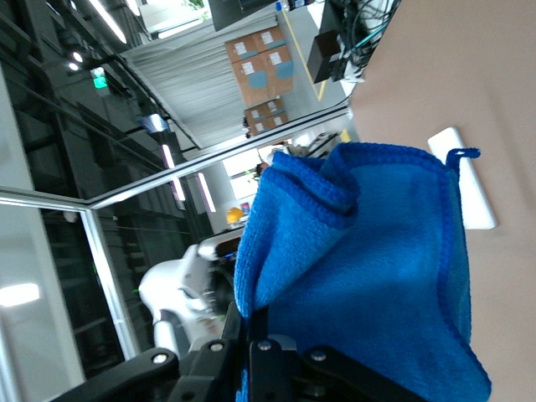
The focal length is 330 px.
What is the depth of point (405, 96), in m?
0.871
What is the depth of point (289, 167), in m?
0.138
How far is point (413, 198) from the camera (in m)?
0.148
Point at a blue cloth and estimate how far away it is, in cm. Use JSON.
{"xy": [353, 251], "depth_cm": 14.7}
